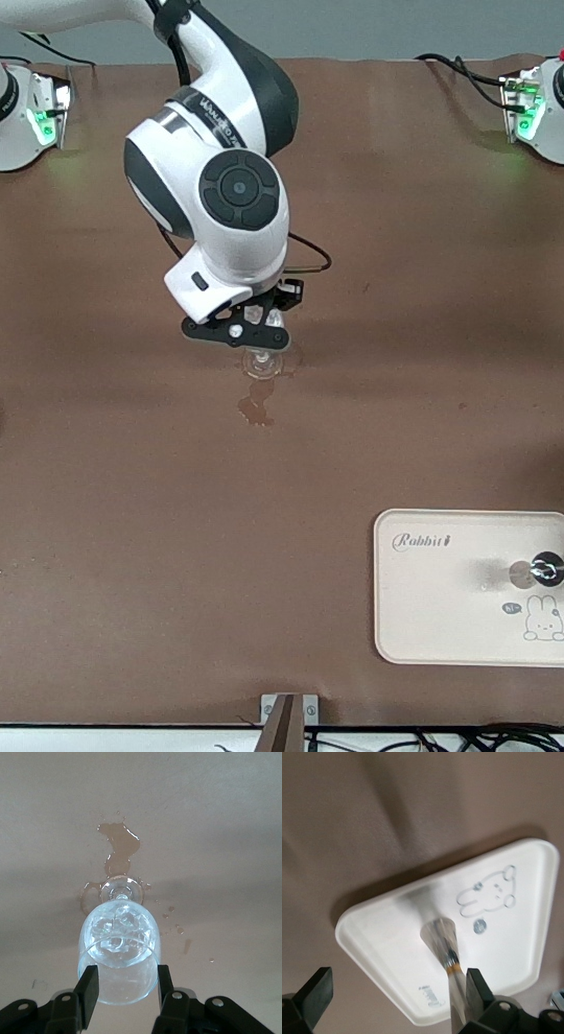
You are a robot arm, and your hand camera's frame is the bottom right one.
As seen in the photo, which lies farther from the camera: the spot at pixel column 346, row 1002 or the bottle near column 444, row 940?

spot at pixel column 346, row 1002

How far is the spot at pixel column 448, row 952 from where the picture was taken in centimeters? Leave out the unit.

22.4

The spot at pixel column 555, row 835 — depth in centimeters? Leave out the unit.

21.8

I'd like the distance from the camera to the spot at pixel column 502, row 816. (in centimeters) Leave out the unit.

19.0

